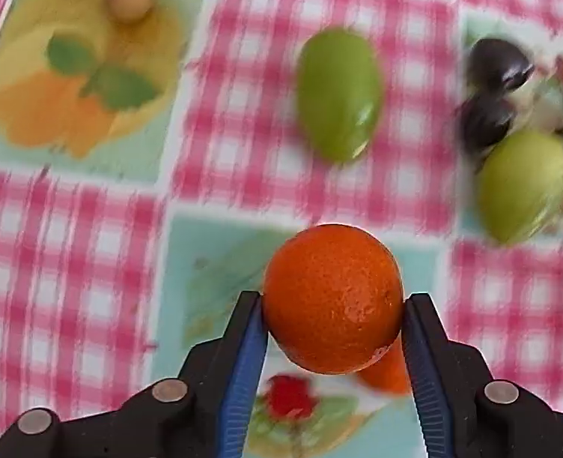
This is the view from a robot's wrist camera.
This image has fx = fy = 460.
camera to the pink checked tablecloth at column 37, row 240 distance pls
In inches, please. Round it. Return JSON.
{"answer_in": 7}
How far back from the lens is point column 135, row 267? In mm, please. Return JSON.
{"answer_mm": 186}
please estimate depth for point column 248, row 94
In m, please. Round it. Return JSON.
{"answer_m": 0.20}
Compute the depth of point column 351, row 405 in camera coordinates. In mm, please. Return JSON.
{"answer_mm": 180}
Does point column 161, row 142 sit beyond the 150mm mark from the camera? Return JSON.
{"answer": true}
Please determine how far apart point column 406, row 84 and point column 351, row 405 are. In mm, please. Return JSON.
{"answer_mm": 147}
